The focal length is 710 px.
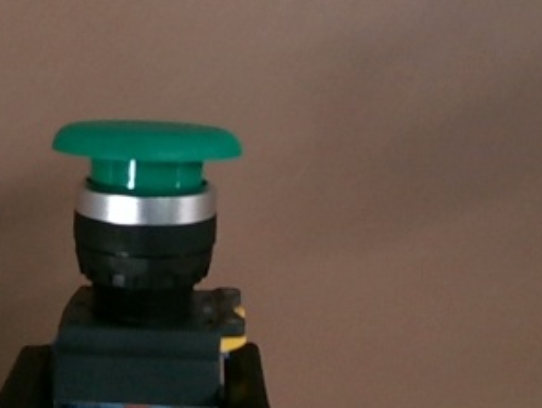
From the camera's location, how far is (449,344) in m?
0.310

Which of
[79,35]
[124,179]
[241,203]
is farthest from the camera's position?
[241,203]

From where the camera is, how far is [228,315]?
6.10 inches

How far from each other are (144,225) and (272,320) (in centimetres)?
16.4

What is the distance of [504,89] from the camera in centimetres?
29.4

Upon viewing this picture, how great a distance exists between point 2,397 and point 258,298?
166 millimetres

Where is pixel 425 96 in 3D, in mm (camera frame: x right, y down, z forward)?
(61, -43, 290)

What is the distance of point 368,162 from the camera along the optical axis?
0.291 m

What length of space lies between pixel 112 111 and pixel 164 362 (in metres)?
0.151

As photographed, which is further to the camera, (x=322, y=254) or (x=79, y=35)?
(x=322, y=254)

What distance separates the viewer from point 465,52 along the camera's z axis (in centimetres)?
28.9

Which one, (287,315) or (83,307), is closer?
(83,307)

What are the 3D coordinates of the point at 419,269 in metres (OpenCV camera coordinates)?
(0.059, 0.026, 0.302)

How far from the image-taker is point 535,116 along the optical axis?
0.298m

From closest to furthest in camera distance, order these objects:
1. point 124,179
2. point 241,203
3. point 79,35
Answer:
point 124,179, point 79,35, point 241,203

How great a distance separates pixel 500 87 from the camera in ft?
0.963

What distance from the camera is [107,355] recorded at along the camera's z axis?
0.142m

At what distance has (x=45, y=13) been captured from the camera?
261 mm

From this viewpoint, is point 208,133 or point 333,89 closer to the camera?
point 208,133

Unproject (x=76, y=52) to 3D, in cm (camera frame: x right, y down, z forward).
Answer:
(-7.5, -5.9, 26.6)

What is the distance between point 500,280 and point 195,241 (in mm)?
196

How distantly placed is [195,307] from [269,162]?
0.135 m
